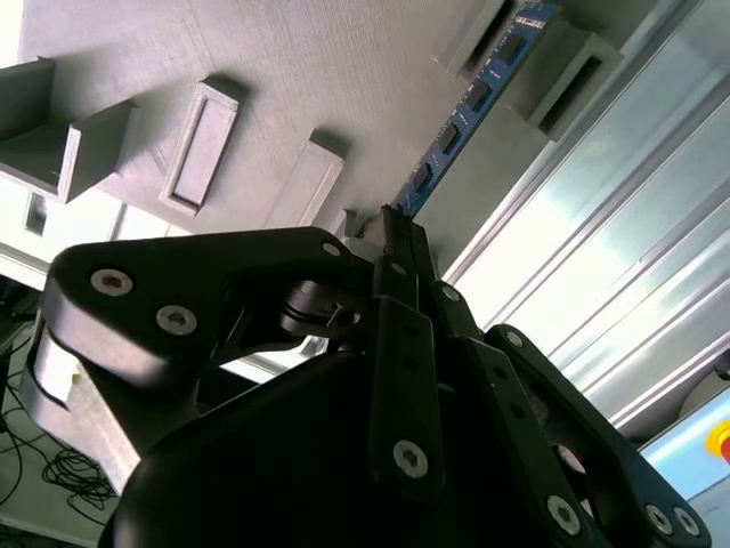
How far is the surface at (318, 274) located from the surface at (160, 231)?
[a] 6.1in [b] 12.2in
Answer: [a]
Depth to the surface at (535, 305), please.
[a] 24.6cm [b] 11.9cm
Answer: [a]
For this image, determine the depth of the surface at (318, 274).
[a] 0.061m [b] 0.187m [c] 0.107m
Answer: [c]
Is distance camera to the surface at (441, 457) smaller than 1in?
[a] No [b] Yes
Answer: [a]
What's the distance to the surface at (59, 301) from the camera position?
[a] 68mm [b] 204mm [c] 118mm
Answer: [a]
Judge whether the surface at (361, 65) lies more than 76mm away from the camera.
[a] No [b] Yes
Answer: [b]
